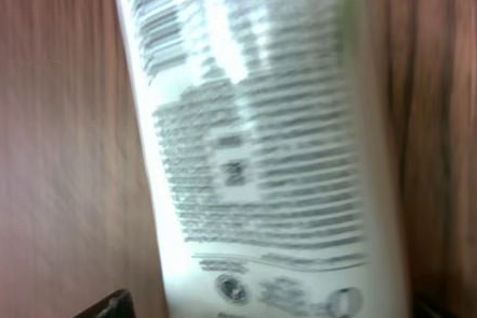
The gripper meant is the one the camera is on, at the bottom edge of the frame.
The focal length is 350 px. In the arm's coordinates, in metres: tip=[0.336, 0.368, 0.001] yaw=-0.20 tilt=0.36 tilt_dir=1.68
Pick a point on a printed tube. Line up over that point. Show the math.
Printed tube: at (269, 174)
Where the gripper would land: (264, 310)
Gap right in the picture ≈ 0.002 m
Gap up in the picture ≈ 0.038 m
Picture right, in the arm's axes = (cos(yaw), sin(yaw)) = (cos(-0.20), sin(-0.20)) = (0.980, -0.199)
Picture up, in the arm's axes = (-sin(yaw), cos(yaw)) = (0.199, 0.980)
Move = gap right × picture right + gap up × picture up = 0.002 × (0.980, -0.199) + 0.038 × (0.199, 0.980) = (0.010, 0.037) m
New position = tip + move = (0.336, 0.368) + (0.010, 0.037) = (0.346, 0.405) m
Length of the move = √(0.010² + 0.037²) = 0.038 m
Lined up before moving (within 0.02 m)? 0.038 ≥ 0.02, so no
